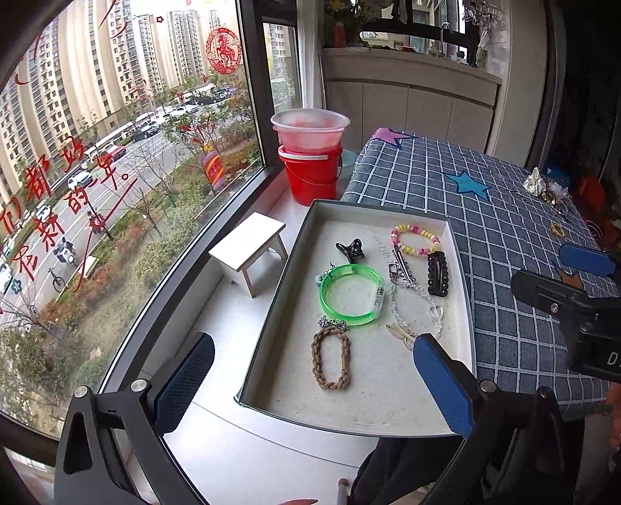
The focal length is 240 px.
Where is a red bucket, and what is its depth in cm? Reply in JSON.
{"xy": [313, 174], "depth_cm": 115.0}
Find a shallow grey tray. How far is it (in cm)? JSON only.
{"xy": [387, 398], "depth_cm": 19.6}
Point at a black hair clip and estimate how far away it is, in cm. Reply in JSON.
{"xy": [436, 260], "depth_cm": 29.4}
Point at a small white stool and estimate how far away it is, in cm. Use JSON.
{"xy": [257, 234], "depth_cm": 92.2}
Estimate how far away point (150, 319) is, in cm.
69.2
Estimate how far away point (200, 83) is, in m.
0.666
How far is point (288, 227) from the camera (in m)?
1.240
